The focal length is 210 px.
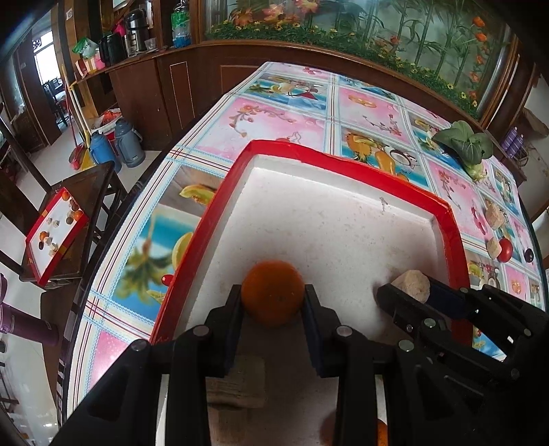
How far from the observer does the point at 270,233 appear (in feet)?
0.488

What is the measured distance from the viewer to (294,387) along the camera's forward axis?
0.099 m

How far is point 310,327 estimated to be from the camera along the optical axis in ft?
0.282

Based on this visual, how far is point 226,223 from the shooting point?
0.149 metres

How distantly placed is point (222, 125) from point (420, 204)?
0.710 ft

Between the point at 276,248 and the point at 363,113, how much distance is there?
0.930 ft

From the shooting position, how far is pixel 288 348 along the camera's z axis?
0.111 meters

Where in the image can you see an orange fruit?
[382,432]

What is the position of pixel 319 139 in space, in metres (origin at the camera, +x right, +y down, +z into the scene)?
(0.055, -0.110, 0.217)

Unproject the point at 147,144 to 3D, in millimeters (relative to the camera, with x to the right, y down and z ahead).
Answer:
(-883, -655, 1209)

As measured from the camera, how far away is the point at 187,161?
0.167m

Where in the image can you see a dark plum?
(528, 256)

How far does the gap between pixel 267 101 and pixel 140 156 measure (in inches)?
52.76

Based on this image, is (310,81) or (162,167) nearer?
(162,167)

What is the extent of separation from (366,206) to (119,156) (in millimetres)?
1570

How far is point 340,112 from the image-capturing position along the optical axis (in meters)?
0.264

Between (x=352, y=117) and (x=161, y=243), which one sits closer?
(x=161, y=243)

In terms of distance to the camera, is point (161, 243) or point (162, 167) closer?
point (161, 243)

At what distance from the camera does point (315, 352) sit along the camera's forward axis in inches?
2.88

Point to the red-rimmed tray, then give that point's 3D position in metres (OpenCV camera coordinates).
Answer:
(343, 161), at (0.058, -0.060, 0.156)

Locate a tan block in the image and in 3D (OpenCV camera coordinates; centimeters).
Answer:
[240,381], at (-1.4, 6.7, 8.0)
